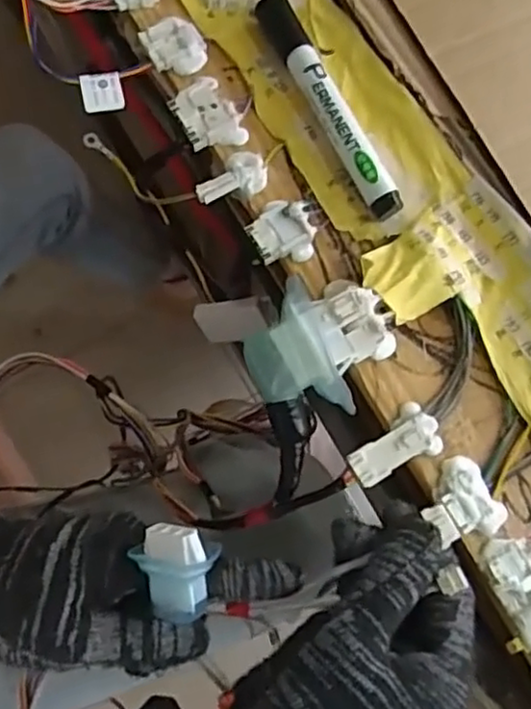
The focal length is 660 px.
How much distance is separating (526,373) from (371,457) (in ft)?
0.284

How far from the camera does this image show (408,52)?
345 mm

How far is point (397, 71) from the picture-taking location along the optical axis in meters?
0.339

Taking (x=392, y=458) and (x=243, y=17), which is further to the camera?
(x=243, y=17)

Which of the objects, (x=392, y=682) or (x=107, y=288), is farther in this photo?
(x=107, y=288)

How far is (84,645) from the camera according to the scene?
299mm

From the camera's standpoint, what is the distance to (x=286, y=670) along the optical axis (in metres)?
0.278

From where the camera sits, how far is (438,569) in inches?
11.63

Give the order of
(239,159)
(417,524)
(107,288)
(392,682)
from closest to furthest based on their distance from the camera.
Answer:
(392,682), (417,524), (239,159), (107,288)

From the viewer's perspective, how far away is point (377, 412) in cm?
31.9

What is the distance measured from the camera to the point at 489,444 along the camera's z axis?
12.51 inches

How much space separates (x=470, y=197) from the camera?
32.7 centimetres

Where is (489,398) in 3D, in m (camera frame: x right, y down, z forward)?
(0.106, 0.020, 0.321)

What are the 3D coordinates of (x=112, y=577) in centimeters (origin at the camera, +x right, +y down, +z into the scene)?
(-6.9, 9.9, 30.1)

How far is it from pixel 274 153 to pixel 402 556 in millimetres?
203

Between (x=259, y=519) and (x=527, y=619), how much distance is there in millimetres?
125

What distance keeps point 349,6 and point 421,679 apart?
326 millimetres

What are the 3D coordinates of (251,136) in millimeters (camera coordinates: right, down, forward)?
(-7, -115, 337)

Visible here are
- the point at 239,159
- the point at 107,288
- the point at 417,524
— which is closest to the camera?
the point at 417,524

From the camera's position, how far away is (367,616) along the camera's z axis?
277 millimetres

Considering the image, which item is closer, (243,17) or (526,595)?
(526,595)

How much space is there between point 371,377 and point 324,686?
13.2cm

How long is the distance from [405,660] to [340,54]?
0.965 ft
